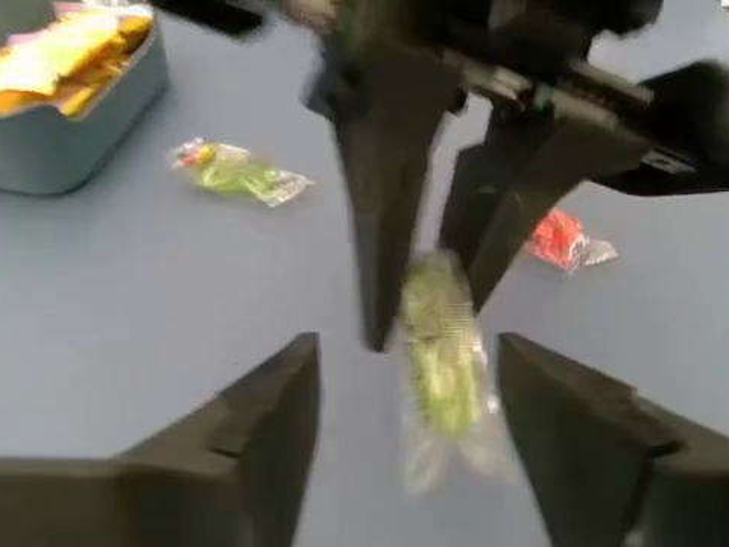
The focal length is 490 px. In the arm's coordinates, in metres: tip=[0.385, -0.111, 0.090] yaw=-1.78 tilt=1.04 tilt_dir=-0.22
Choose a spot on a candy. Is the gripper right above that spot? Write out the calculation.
Candy: pixel (444, 365)
Spot straight below the gripper: (387, 487)
Gap right in the picture ≈ 0.010 m
Gap up in the picture ≈ 0.006 m
Picture right, in the arm's axes = (cos(yaw), sin(yaw)) = (cos(-1.78), sin(-1.78)) = (-0.208, -0.978)
Picture up, in the arm's axes = (-sin(yaw), cos(yaw)) = (0.978, -0.208)
Move = gap right × picture right + gap up × picture up = 0.010 × (-0.208, -0.978) + 0.006 × (0.978, -0.208) = (0.004, -0.011) m
New position = tip + move = (0.385, -0.111) + (0.004, -0.011) = (0.389, -0.122) m
Length of the move = √(0.004² + (-0.011)²) = 0.012 m
Lined up (within 0.02 m)? 0.012 < 0.02, so yes
